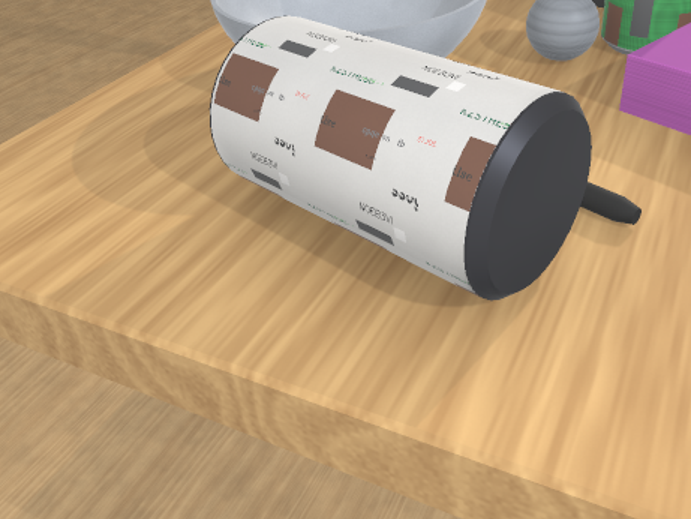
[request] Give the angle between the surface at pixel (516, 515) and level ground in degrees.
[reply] 90
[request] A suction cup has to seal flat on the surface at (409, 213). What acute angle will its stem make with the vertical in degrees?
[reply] 83
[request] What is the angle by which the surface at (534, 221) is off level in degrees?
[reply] 90
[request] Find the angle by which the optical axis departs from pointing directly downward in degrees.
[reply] 52
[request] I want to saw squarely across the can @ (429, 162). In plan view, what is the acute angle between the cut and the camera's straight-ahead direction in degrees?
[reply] 44
